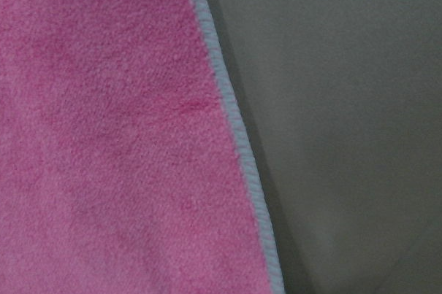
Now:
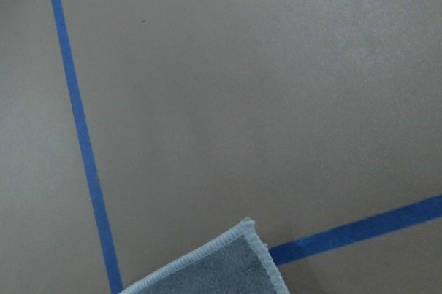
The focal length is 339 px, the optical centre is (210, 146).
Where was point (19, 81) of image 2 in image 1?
out of view
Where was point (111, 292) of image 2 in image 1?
out of view
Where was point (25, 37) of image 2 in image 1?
out of view
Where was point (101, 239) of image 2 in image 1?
out of view
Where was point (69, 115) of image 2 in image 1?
out of view
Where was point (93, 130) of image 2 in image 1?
out of view
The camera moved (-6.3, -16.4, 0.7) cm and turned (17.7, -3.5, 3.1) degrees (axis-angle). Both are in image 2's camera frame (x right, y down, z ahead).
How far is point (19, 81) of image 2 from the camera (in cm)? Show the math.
Match in image 1: out of view, so can't triangulate
Depth ≈ 29.0 cm
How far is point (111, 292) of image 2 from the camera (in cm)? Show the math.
Match in image 1: out of view, so can't triangulate
Depth ≈ 22.1 cm
